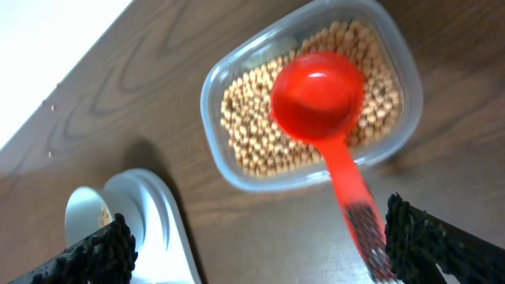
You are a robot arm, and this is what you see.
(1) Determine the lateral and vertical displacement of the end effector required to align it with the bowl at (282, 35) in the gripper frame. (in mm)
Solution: It's 24mm to the right and 63mm up in the gripper's frame.
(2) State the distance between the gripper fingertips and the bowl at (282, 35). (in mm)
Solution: About 155mm from the bowl at (282, 35).
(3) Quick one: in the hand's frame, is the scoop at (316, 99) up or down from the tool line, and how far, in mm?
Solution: Shift 22mm up.
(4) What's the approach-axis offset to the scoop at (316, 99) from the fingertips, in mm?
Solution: Estimated 109mm.
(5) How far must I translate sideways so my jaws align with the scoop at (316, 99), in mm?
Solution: Around 47mm to the right.
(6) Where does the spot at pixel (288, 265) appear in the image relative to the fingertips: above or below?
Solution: The spot at pixel (288, 265) appears below the fingertips in the image.
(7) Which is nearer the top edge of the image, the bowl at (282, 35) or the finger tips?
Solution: The bowl at (282, 35) is nearer the top of the image than the finger tips.
